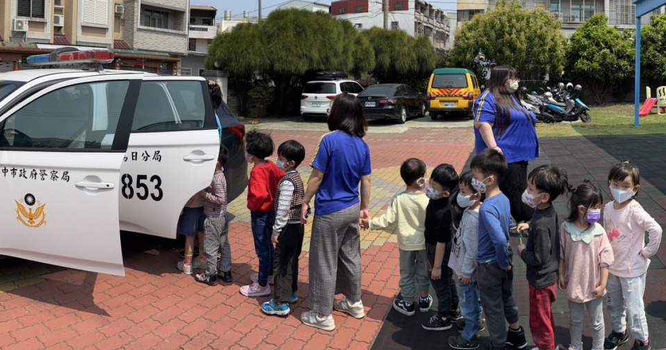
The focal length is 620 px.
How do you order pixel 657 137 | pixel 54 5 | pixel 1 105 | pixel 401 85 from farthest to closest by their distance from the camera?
pixel 54 5 > pixel 401 85 > pixel 657 137 > pixel 1 105

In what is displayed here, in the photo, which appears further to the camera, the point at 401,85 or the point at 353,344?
the point at 401,85

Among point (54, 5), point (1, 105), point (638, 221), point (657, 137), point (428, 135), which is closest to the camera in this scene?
point (638, 221)

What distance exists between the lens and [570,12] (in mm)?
39654

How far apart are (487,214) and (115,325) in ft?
8.46

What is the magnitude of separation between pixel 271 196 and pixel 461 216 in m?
1.34

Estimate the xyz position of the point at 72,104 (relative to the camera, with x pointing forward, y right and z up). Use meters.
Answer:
(4.70, -2.04, 0.55)

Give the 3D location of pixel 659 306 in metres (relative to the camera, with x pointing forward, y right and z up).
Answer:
(4.57, 2.26, -0.91)

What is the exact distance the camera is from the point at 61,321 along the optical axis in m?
4.23

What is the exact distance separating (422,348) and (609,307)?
117 cm

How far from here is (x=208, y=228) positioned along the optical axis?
4967 mm

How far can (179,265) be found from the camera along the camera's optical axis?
540 cm

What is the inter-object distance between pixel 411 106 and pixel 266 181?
17.3 meters

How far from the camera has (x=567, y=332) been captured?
14.0 feet

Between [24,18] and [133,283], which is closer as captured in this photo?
[133,283]

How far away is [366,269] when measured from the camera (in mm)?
5757

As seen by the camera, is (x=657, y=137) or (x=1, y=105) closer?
(x=1, y=105)

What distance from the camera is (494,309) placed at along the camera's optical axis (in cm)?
379

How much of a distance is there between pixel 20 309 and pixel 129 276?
3.14 ft

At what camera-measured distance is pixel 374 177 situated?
396 inches

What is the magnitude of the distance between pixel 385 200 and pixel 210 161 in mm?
3883

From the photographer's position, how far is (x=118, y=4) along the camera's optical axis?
28.1 m

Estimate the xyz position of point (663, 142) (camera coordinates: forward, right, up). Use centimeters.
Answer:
(1195, 609, 61)
